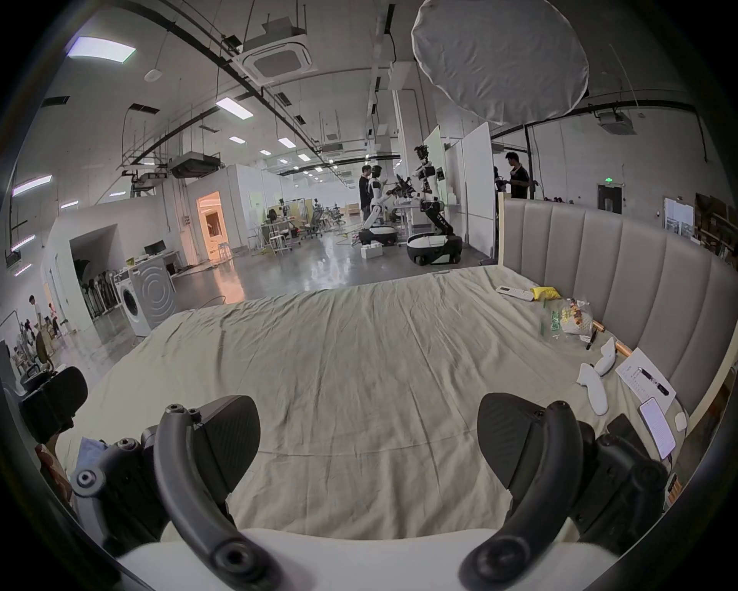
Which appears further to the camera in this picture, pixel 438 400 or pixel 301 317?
pixel 301 317

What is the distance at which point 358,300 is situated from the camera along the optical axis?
0.864m

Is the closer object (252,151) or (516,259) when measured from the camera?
(516,259)

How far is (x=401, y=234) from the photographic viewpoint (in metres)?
4.501

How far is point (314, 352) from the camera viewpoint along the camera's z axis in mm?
583

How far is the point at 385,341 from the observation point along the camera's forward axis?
1.957ft

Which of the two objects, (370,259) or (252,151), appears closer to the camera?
(370,259)

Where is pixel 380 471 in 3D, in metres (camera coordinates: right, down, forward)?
(0.017, 0.276, 0.270)

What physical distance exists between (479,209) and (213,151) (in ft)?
25.232

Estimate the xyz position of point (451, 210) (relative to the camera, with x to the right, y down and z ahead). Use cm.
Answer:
(152.5, -159.2, 370.4)

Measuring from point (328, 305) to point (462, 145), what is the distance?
335.9cm

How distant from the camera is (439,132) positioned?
289.5 cm

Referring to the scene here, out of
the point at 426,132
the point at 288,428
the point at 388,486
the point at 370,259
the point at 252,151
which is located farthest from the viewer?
the point at 252,151

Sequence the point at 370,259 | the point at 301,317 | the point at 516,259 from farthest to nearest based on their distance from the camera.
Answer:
the point at 370,259 > the point at 516,259 > the point at 301,317

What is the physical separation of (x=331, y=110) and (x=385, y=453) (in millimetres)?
8191

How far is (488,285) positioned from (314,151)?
7.754m

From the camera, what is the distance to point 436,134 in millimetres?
3028

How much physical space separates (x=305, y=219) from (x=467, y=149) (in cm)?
522.0

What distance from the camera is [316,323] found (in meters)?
0.735

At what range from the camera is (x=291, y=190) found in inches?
257.31

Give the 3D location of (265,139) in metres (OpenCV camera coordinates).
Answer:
(-3.510, -5.266, 5.618)

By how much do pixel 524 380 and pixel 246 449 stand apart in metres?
0.509

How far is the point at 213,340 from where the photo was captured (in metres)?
0.680
